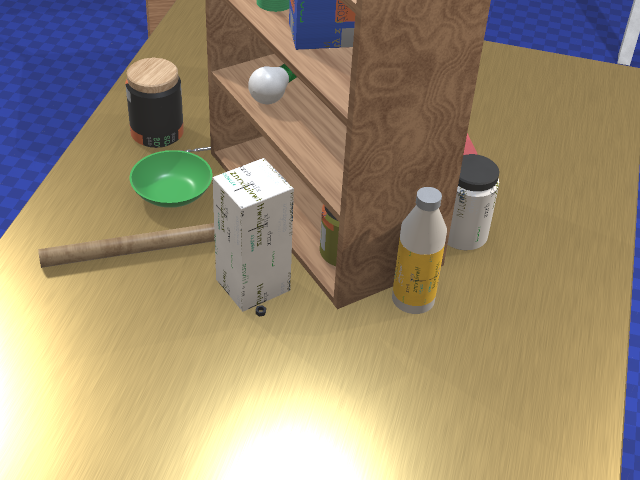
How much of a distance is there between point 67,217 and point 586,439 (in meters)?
0.75

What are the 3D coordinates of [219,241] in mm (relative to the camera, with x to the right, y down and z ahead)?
(-127, 2, 1296)

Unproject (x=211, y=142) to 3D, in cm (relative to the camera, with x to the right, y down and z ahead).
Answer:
(-16.2, -14.6, 153.4)

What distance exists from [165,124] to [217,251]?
298 mm

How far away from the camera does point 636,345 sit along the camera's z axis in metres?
2.54

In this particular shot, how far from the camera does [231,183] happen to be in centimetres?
122.9

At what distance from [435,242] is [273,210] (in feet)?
0.66

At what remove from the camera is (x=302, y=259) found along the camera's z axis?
1.38m

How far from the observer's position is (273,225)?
1.25 metres

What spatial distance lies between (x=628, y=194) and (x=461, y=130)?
16.36 inches

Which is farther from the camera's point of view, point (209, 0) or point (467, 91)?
point (209, 0)

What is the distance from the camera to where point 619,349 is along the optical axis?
1300mm

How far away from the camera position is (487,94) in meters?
1.70

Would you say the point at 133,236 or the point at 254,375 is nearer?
the point at 254,375

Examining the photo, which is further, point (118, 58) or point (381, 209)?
point (118, 58)

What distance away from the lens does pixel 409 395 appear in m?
1.23

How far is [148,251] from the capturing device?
4.567ft
